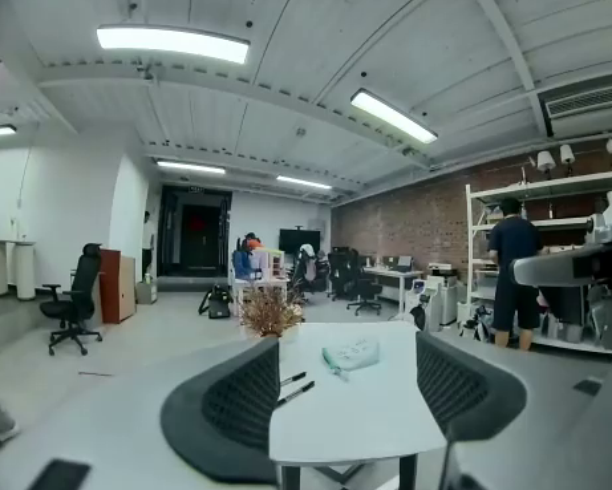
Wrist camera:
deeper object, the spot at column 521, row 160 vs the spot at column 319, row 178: the spot at column 319, row 178
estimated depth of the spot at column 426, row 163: 9.9 ft
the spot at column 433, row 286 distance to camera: 7.5 ft
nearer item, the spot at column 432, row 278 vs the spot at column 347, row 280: the spot at column 432, row 278
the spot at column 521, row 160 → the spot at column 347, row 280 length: 12.5 ft
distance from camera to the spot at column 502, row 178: 6.4 ft
